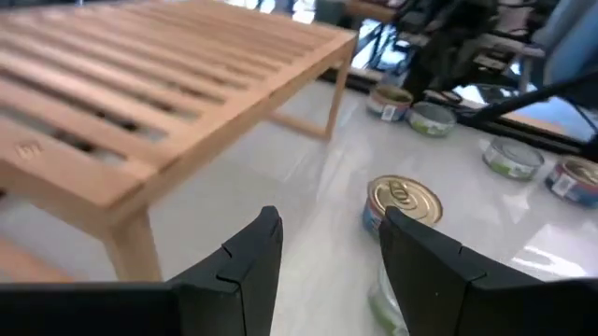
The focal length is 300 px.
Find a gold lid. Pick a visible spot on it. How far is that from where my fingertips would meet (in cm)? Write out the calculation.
Where the fingertips would meet: pixel (329, 223), depth ≈ 11.0 cm
Gold lid: pixel (397, 191), depth ≈ 36.3 cm
Ahead = object depth - fingertip depth = 36.3 - 11.0 = 25.3 cm
Right of the fingertips ≈ 10.5 cm
Down from the fingertips ≈ 0.6 cm
Total distance = √(ahead² + right² + down²) = √(25.3² + 10.5² + 0.6²) = 27.4 cm
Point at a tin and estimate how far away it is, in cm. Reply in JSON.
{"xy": [514, 159], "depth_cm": 48.3}
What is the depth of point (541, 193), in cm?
47.3
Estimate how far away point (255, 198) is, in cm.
37.5
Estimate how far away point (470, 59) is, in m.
0.47
